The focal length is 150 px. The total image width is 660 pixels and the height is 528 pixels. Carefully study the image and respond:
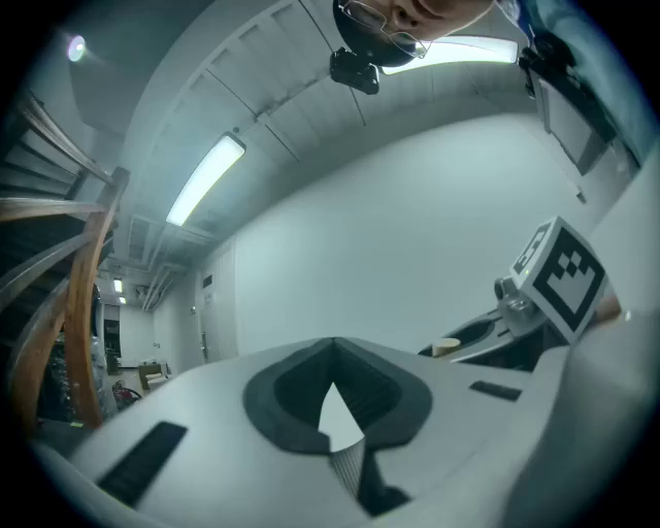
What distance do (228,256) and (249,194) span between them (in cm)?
63.2

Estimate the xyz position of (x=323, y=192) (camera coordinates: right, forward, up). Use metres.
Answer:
(-0.044, 0.959, 0.473)

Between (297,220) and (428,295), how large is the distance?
87.8 cm

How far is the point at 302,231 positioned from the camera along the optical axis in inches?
38.29

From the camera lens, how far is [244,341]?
1.03 meters

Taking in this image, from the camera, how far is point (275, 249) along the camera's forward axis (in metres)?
1.05

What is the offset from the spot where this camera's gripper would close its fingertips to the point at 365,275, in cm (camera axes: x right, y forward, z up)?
(16.5, 63.4, -0.1)

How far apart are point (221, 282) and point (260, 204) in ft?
2.73

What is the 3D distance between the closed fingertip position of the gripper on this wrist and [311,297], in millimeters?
761

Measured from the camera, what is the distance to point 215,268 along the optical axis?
1434mm

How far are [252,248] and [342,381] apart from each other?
1.28 metres

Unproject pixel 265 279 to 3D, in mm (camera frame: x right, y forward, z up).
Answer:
(-451, 1041, -107)

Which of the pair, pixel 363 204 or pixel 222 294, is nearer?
pixel 363 204

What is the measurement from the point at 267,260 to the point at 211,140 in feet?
3.20

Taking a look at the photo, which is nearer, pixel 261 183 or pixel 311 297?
pixel 311 297

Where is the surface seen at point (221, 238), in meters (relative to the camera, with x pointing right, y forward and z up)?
(-1.180, 1.479, 0.283)

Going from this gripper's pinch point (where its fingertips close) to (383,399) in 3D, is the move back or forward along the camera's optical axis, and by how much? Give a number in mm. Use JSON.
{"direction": "back", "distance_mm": 53}

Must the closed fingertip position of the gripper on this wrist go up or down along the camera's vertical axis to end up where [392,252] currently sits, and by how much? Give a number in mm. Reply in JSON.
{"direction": "up", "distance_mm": 113}

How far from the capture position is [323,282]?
33.11 inches

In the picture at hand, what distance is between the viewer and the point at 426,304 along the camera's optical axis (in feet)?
1.97

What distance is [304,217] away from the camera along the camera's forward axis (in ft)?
3.24

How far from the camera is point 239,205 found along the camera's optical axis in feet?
4.69

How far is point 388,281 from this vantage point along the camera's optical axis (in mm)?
691

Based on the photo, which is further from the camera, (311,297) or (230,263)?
(230,263)

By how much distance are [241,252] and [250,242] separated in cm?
12.6
